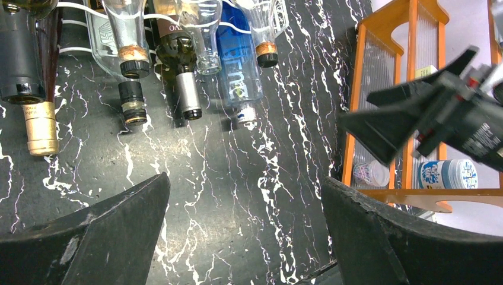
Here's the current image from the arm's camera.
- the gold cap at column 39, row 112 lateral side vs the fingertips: left
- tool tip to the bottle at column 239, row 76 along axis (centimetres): 27.8
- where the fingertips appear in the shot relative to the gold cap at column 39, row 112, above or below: below
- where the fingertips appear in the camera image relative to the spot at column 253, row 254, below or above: above
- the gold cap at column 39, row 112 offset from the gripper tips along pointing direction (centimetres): 13.6
